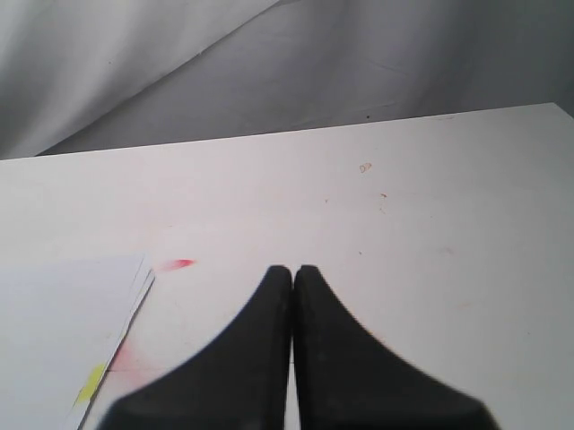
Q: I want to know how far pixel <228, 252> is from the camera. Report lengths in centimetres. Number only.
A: 44.4
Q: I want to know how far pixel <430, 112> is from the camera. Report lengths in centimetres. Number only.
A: 95.5
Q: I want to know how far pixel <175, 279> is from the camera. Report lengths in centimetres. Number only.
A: 42.1
